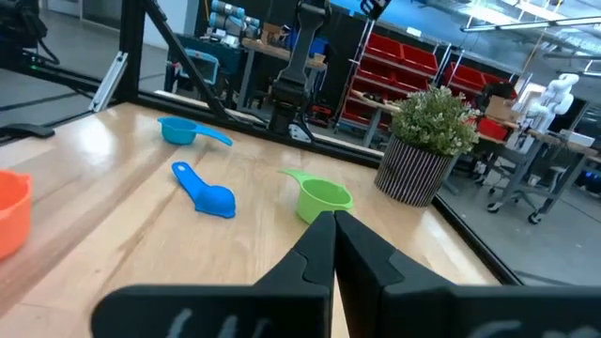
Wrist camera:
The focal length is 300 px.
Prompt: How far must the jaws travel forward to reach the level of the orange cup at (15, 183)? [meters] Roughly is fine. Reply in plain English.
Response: Along the tool axis, the orange cup at (15, 183) sits beyond the tool tip by 0.16 meters.

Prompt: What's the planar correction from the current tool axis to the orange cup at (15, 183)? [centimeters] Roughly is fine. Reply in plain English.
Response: To center the orange cup at (15, 183) on the tool axis, the gripper moves 27 centimeters to the left and 5 centimeters down.

